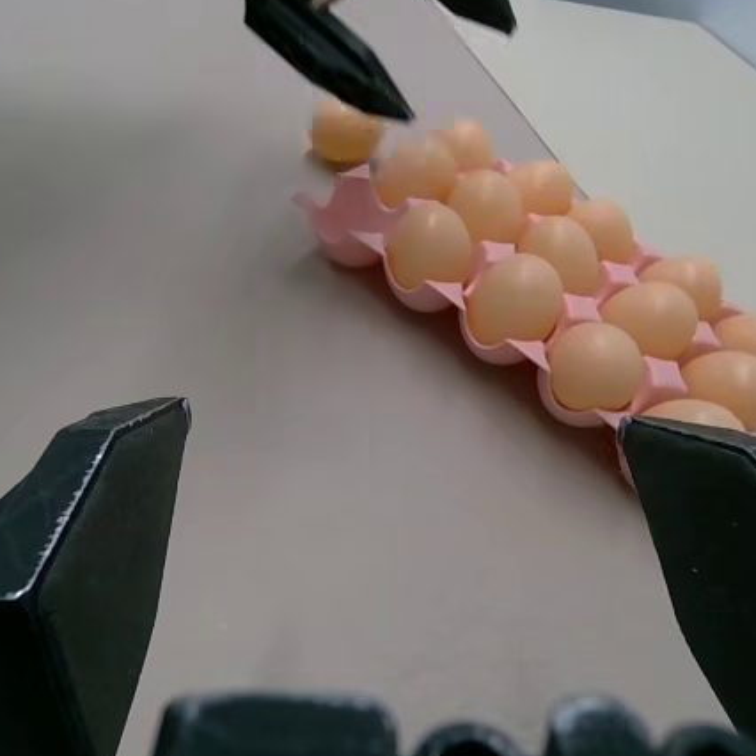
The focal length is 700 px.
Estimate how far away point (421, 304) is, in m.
0.32
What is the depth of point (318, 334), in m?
0.32
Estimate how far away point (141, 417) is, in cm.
8.3
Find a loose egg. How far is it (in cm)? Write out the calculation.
Pixel: (345, 132)
Opposite edges: (312, 124), (374, 147)
Size in pixels = √((374 − 312)² + (147 − 124)²) = 66 px
Actual size ≈ 3.7 cm
Distance = focal length × actual size / size in pixels = 700 × 3.7 / 66 = 39.2 cm
